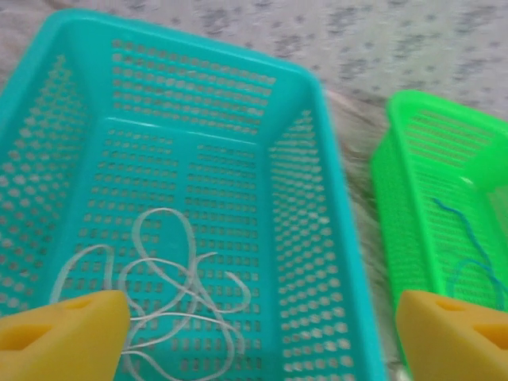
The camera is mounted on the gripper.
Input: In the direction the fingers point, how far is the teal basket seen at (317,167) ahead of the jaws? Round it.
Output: 8 inches
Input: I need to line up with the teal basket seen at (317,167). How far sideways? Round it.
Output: Right 2 inches
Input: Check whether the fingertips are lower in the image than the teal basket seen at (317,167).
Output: Yes
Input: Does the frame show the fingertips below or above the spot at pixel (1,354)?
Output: Above
